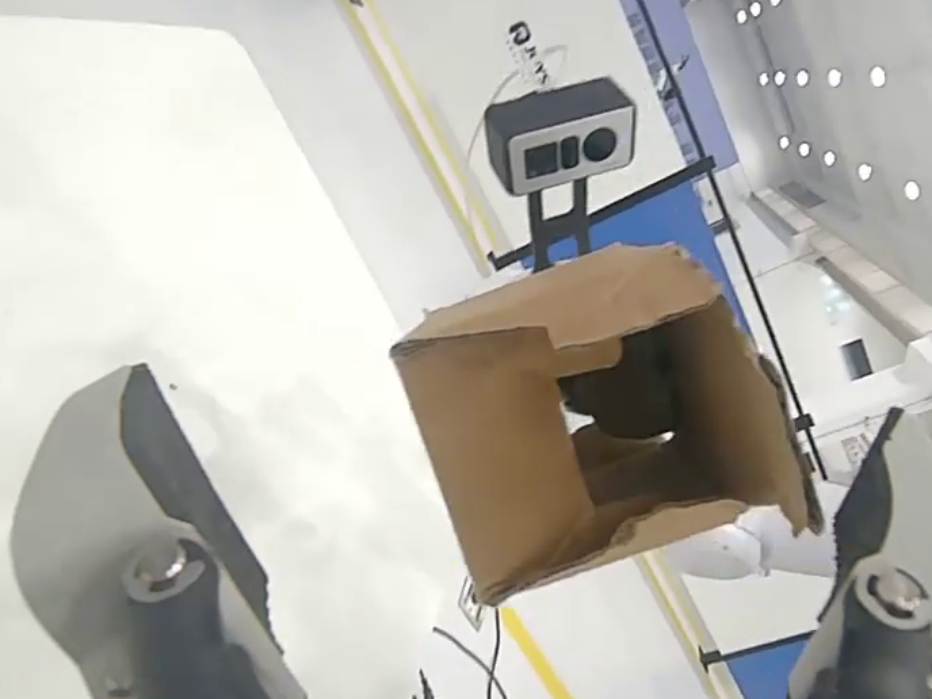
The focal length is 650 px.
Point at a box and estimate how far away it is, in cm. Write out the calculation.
Location: (495, 468)
Opposite edges: (437, 477), (765, 367)
Size in the image = sqrt((765 - 437)^2 + (477 - 367)^2) = 346 px
True size: about 9.1 cm
Distance from the camera = focal length * true size / size in the image = 650 * 9.1 / 346 = 17.1 cm
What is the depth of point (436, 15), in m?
2.757
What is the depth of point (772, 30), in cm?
707.5
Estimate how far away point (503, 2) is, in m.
2.702
